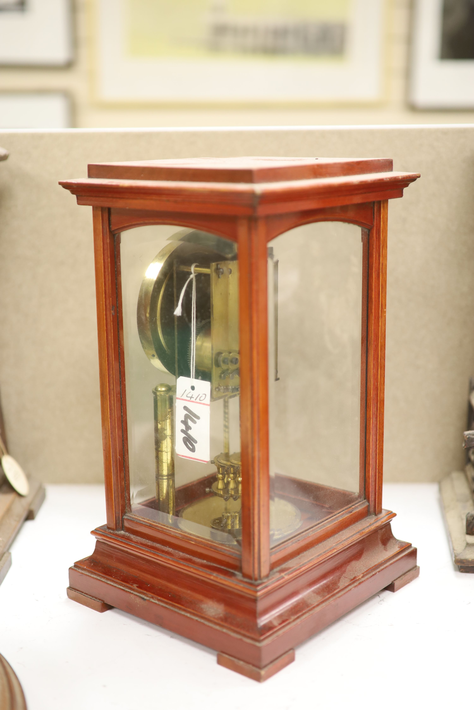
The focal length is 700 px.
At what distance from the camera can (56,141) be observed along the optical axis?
4.65ft

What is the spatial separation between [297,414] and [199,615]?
320mm

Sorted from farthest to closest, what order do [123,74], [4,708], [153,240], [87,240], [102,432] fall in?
1. [123,74]
2. [87,240]
3. [102,432]
4. [153,240]
5. [4,708]

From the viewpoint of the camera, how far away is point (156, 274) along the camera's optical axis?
1.03m

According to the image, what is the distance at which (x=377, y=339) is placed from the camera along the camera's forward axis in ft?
3.62

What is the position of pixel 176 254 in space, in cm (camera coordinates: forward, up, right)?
(102, 15, -9)

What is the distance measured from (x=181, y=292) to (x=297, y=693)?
1.86 ft

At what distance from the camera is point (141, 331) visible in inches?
41.8

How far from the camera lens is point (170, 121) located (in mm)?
2510

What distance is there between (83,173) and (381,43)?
4.95 feet

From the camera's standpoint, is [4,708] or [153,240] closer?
[4,708]

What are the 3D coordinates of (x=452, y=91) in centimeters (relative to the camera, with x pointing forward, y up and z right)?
(243, 92, 75)

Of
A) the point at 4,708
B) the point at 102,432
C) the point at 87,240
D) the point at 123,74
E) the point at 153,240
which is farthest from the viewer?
the point at 123,74

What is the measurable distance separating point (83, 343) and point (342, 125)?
780mm

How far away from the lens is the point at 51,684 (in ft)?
2.99

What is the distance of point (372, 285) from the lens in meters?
1.08

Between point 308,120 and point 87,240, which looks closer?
point 87,240

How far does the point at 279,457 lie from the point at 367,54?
1949 mm

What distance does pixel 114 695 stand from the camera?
889 millimetres

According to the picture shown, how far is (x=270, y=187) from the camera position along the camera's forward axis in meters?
0.82

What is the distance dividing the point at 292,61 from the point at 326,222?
1.71 m

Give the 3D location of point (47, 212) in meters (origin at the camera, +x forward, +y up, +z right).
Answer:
(1.46, 0.30, -0.40)

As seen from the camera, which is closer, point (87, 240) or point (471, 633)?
point (471, 633)
